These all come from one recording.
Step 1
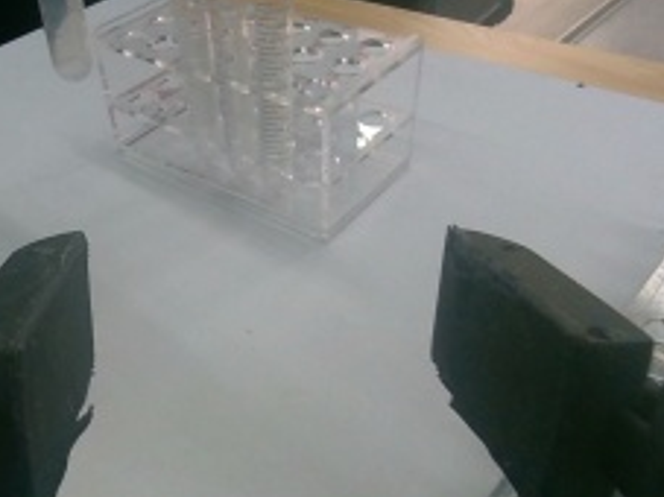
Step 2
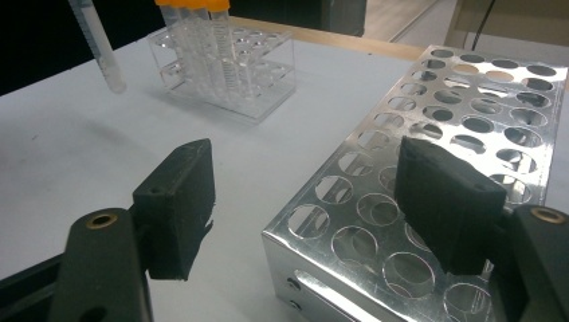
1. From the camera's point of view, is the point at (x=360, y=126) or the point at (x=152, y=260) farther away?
point at (x=360, y=126)
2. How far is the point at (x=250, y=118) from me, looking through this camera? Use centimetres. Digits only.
32.9
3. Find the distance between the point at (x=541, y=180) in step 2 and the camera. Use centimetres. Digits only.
14.4
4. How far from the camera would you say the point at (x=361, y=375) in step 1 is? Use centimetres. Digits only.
25.5
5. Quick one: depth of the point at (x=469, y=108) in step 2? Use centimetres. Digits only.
19.2
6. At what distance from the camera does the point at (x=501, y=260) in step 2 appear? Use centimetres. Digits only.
6.8
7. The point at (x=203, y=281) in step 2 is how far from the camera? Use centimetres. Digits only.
19.7
